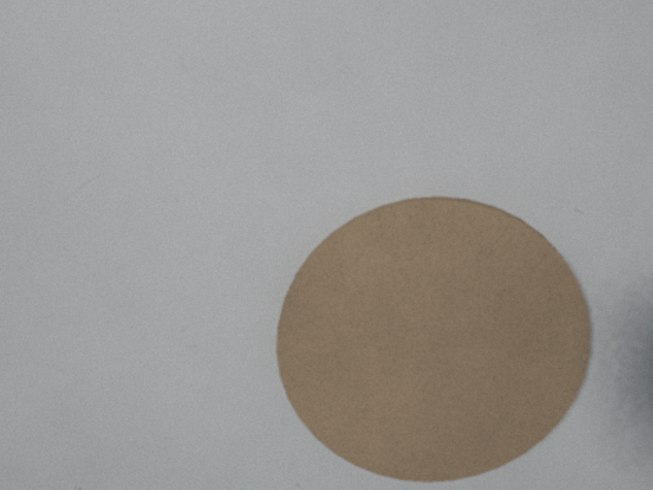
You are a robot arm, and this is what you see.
Question: Distance from camera to the spot at (x=176, y=245): does it exceed 29 centimetres?
Answer: no

Question: From the camera, how far is the coaster located at (x=433, y=339)?
Answer: The depth is 21.2 centimetres.

Question: How far does the camera sit from the spot at (x=22, y=170)?
Answer: It's 20.8 centimetres away.

Question: Can you tell how far the spot at (x=126, y=304) is from the camera?
Answer: 21.9 centimetres, roughly.

